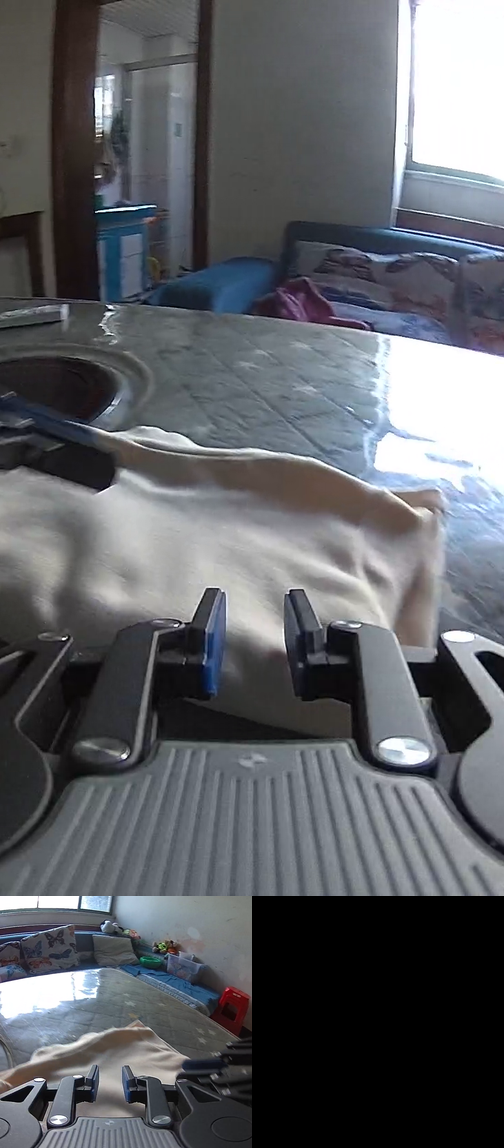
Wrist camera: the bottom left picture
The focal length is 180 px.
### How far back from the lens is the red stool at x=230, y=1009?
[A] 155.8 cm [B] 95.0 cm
[A]

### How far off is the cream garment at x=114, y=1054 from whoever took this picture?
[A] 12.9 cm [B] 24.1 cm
[B]

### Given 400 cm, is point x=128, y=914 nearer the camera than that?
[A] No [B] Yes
[B]

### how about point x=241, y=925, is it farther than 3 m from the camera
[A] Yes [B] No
[B]

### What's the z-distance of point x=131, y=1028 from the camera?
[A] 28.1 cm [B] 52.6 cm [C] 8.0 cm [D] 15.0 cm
[A]

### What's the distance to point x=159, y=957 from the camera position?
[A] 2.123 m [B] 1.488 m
[A]

